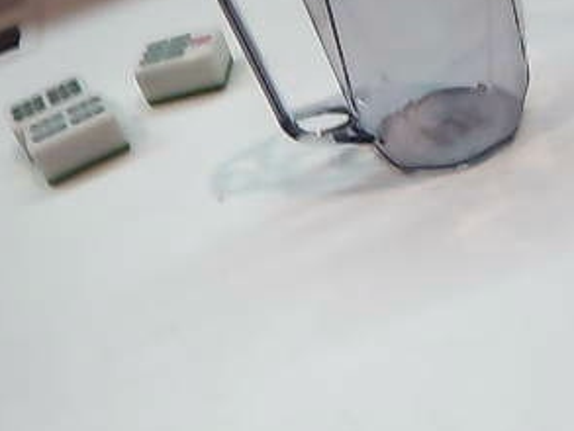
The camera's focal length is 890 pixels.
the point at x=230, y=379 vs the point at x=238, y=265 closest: point at x=230, y=379
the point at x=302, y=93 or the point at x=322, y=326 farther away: point at x=302, y=93
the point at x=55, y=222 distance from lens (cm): 41
